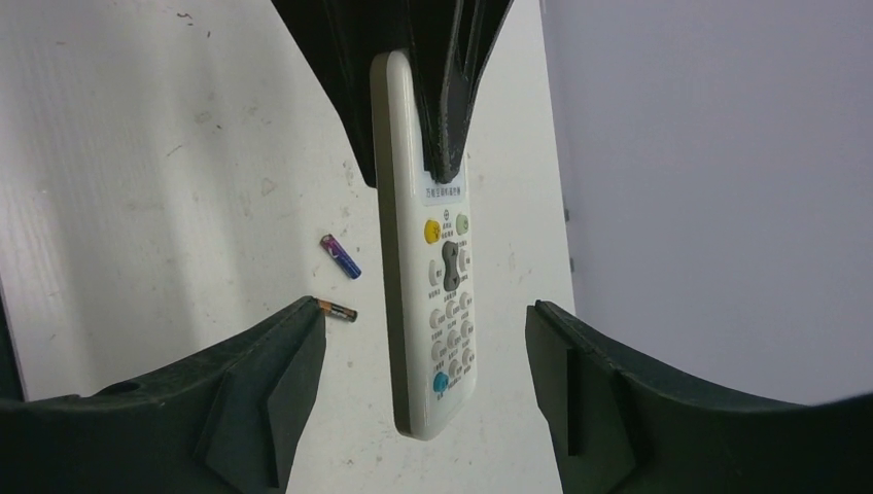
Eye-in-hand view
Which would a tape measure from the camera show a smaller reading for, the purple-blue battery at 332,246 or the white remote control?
the white remote control

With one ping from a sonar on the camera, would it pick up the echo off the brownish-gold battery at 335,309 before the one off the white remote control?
no

